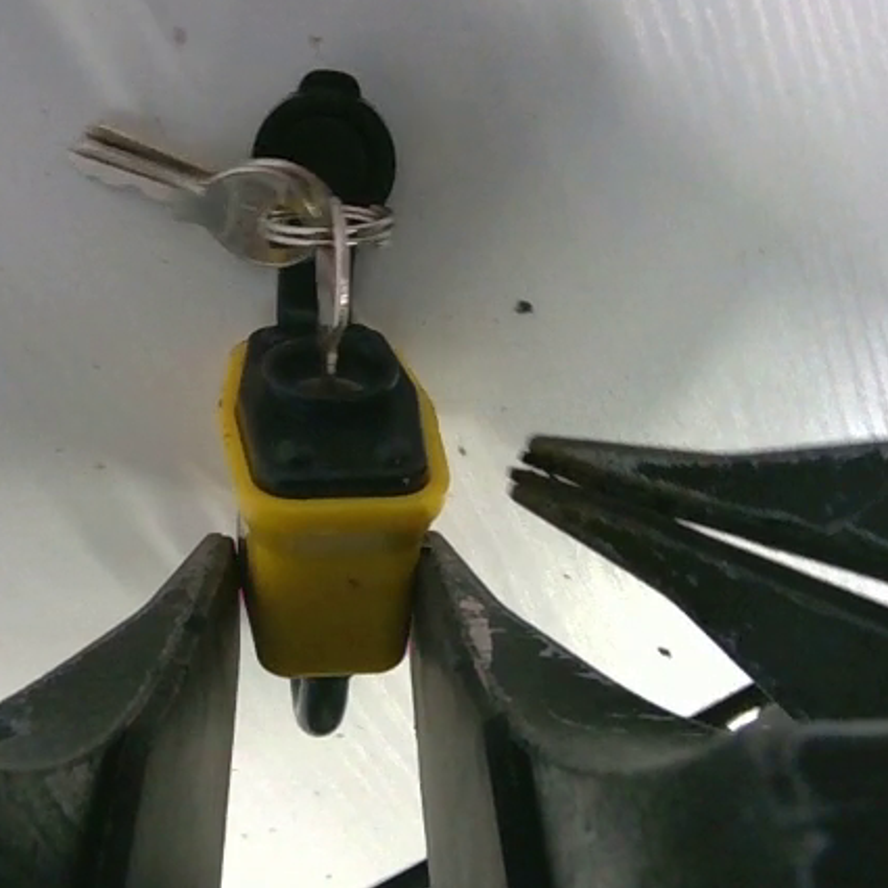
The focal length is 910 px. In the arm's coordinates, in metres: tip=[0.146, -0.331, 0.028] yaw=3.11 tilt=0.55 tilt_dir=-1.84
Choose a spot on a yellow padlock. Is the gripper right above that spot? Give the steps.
Yellow padlock: at (331, 485)
Spot straight below the gripper: (326, 548)
Offset right in the picture ≈ -0.003 m
Offset up in the picture ≈ 0.020 m
Picture right, in the arm's axes = (cos(yaw), sin(yaw)) = (cos(3.11), sin(3.11)) = (-1.000, 0.032)
Picture up, in the arm's axes = (-sin(yaw), cos(yaw)) = (-0.032, -1.000)
Move = offset right × picture right + offset up × picture up = -0.003 × (-1.000, 0.032) + 0.020 × (-0.032, -1.000) = (0.002, -0.020) m
New position = tip + move = (0.146, -0.331) + (0.002, -0.020) = (0.148, -0.351) m
Length of the move = √(0.002² + (-0.020)²) = 0.02010 m
Lined up (within 0.02 m)? 0.02010 ≥ 0.02, so no
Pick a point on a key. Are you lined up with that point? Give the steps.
Key: at (335, 304)
Spot straight below the gripper: (326, 548)
Offset right in the picture ≈ 0.001 m
Offset up in the picture ≈ 0.041 m
Picture right, in the arm's axes = (cos(yaw), sin(yaw)) = (cos(3.11), sin(3.11)) = (-1.000, 0.032)
Picture up, in the arm's axes = (-sin(yaw), cos(yaw)) = (-0.032, -1.000)
Move = offset right × picture right + offset up × picture up = 0.001 × (-1.000, 0.032) + 0.041 × (-0.032, -1.000) = (-0.002, -0.041) m
New position = tip + move = (0.146, -0.331) + (-0.002, -0.041) = (0.144, -0.372) m
Length of the move = √((-0.002)² + (-0.041)²) = 0.041 m
Lined up (within 0.02 m)? 0.041 ≥ 0.02, so no
